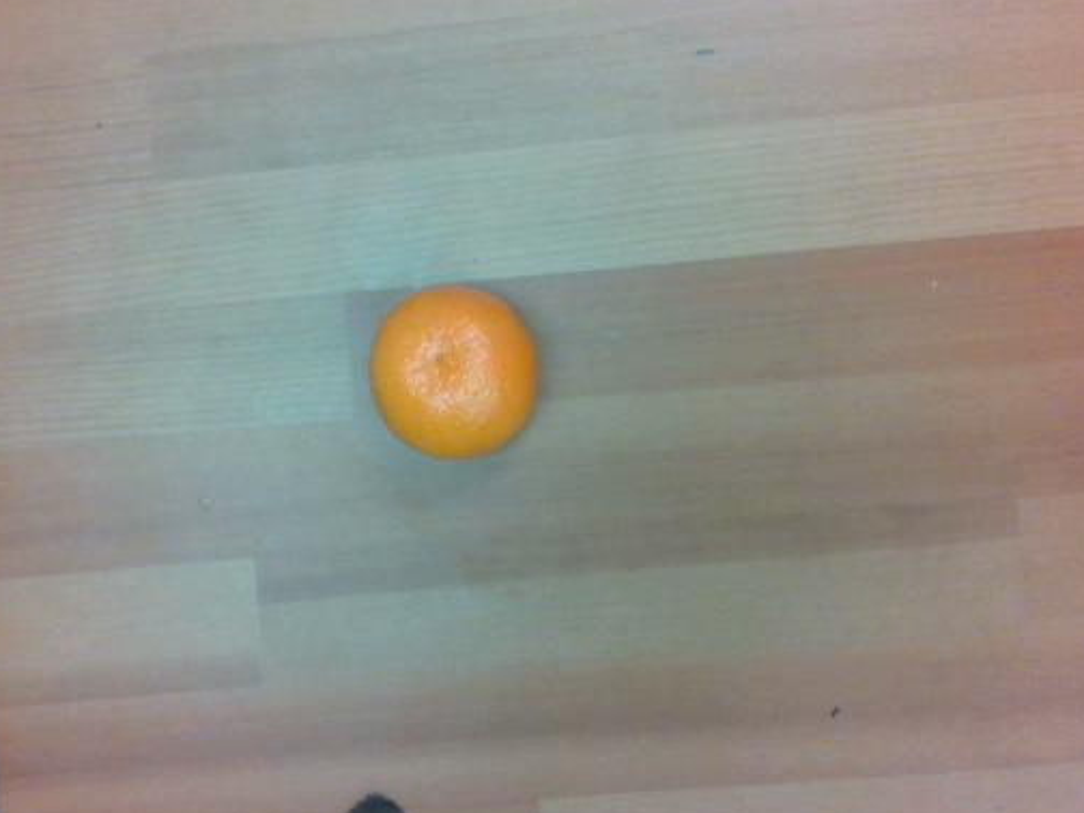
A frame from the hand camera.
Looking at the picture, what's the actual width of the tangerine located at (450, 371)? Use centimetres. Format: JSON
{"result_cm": 5.0}
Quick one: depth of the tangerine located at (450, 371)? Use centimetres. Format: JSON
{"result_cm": 37.4}
